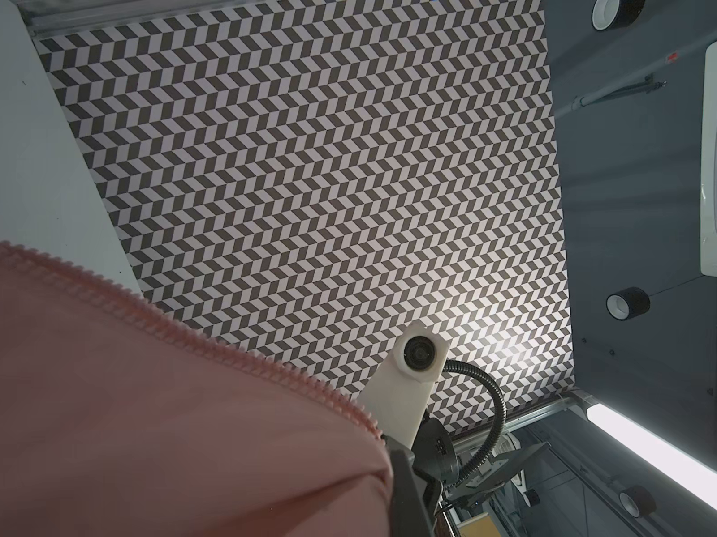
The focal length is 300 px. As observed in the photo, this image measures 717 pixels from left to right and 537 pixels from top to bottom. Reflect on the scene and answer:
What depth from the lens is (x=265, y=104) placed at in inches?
23.84

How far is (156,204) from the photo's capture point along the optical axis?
1.995 ft

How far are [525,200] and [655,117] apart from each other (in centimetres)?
144.3

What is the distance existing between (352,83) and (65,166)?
485 mm

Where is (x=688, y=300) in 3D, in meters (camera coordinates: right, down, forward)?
(1.657, 0.141, 1.383)

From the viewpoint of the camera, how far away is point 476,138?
25.47 inches

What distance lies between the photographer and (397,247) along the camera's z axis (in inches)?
25.87

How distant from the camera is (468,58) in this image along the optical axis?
2.069 ft

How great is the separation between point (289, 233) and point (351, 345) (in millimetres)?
264

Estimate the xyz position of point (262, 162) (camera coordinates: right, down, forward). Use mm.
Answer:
(-182, -190, 615)

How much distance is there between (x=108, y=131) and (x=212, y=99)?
18.8 cm

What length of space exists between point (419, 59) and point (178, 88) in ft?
1.500

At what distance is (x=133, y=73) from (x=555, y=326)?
995 mm

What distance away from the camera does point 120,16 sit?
0.564 m

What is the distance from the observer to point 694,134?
1317 mm

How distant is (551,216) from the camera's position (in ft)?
2.219

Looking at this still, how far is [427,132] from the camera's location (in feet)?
2.090

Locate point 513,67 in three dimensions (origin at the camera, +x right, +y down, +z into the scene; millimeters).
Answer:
(326, -392, 639)
